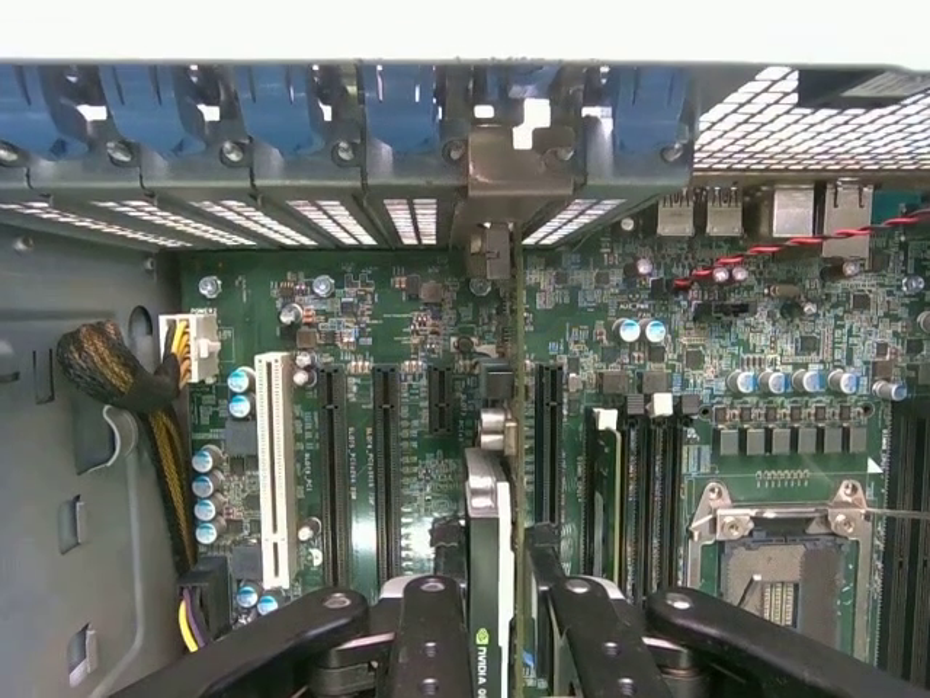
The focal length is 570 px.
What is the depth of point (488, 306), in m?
0.215
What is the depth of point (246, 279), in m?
0.211
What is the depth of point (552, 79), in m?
0.098
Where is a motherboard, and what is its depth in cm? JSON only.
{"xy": [705, 420], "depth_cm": 22.3}
